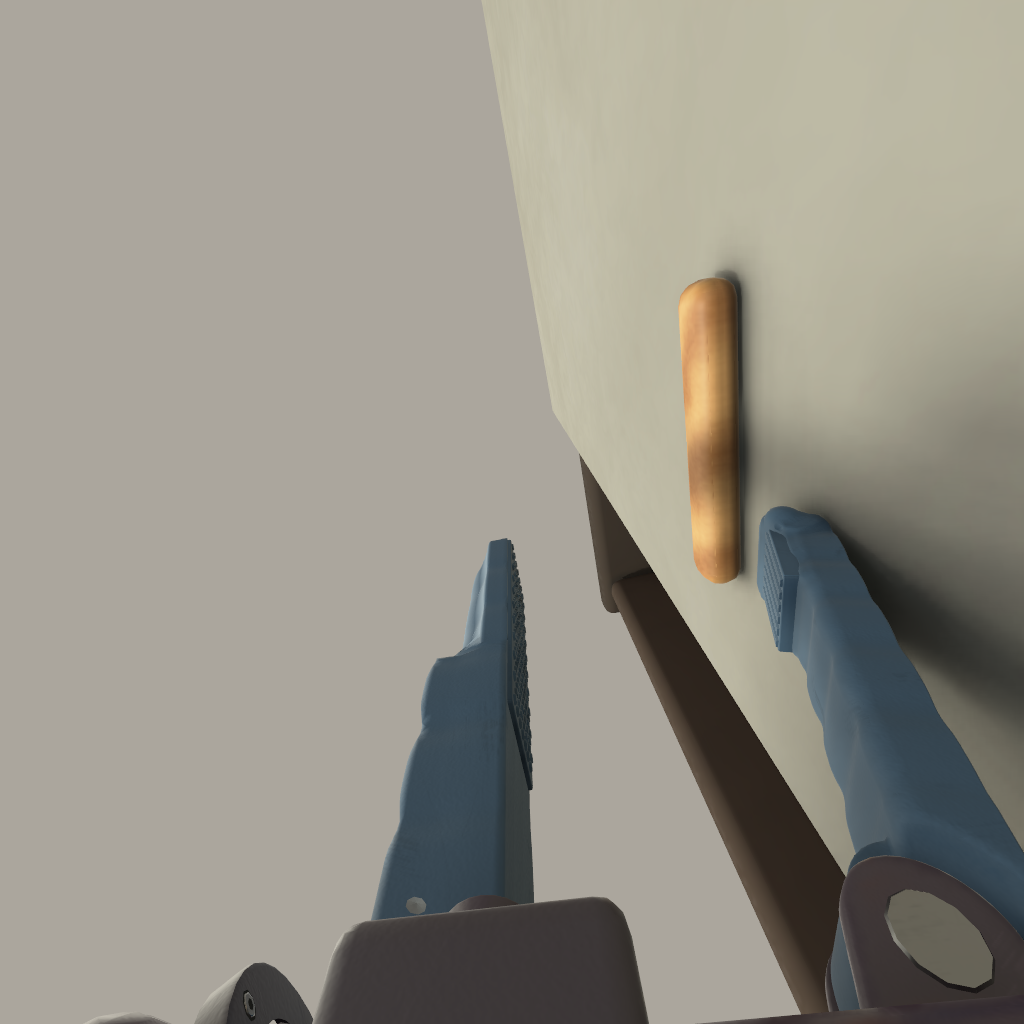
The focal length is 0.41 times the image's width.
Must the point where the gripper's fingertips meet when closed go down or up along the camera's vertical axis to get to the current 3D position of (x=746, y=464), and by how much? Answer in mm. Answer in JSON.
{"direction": "up", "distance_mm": 49}

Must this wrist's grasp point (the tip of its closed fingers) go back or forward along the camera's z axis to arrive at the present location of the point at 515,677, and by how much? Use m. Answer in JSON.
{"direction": "back", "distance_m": 0.079}

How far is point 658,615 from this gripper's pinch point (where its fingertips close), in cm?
298.3

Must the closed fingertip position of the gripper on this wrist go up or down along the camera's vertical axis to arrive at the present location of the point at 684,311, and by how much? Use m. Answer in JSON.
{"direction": "up", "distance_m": 0.112}

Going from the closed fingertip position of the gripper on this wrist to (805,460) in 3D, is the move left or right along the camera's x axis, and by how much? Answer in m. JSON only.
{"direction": "right", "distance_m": 0.106}

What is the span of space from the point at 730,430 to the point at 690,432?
1.8 centimetres

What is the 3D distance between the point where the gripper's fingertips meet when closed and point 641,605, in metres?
3.06

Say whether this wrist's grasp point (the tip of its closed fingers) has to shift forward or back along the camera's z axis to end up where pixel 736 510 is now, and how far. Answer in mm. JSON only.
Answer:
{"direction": "forward", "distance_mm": 20}

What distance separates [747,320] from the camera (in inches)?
7.29

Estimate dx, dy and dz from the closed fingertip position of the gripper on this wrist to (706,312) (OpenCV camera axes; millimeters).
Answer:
(76, -108, -17)

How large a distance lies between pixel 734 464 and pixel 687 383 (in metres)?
0.04

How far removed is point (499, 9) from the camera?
542 mm

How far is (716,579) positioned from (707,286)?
14.1 cm

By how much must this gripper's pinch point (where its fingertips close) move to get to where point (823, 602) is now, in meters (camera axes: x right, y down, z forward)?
(0.084, -0.001, -0.074)

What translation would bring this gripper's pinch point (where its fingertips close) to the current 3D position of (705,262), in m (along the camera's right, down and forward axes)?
(0.085, -0.140, 0.006)

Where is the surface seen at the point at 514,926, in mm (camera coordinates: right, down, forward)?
(0, 42, 47)

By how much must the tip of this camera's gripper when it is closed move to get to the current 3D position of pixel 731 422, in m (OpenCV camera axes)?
(0.095, -0.067, 0.002)

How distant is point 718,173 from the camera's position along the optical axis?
0.18 metres

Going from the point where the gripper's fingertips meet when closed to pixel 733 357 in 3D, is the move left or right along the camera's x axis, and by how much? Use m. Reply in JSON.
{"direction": "right", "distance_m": 0.091}

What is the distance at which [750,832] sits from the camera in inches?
71.61
